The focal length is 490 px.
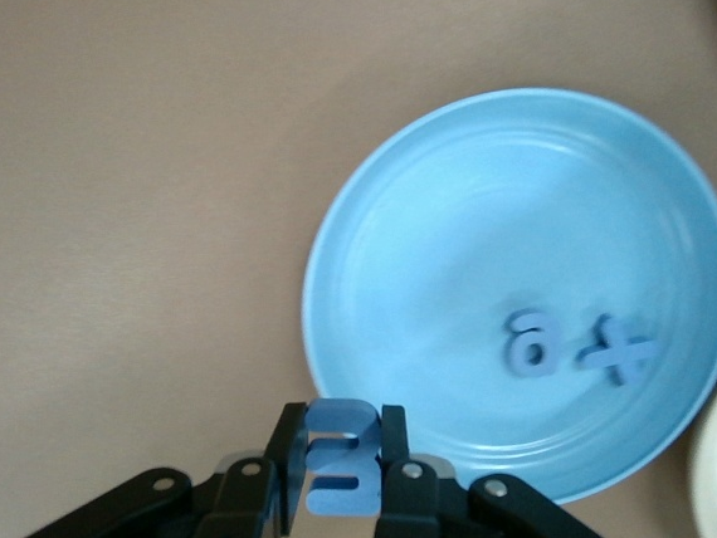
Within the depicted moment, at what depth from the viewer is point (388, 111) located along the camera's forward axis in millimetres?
227

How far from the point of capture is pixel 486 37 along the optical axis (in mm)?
221

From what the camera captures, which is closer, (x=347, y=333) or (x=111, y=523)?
(x=111, y=523)

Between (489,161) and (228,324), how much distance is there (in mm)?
150

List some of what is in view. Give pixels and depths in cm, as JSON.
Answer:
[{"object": "blue letter", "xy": [342, 456], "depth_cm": 14.9}]

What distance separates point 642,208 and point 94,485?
1.026 feet

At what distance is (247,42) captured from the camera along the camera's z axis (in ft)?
0.730

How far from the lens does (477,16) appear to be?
21.9 cm

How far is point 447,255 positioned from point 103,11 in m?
0.193

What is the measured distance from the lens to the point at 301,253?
240mm

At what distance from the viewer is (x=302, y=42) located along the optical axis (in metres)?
0.222

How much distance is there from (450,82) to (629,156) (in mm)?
88

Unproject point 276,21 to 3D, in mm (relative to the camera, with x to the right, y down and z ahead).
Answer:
(-37, -113, 221)

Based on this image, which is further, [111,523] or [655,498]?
[655,498]

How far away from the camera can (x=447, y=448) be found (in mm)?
247

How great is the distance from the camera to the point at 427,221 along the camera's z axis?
23.1 cm

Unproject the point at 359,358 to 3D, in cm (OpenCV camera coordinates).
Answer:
(0.0, 4.4, 23.9)

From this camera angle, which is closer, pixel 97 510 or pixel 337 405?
pixel 97 510
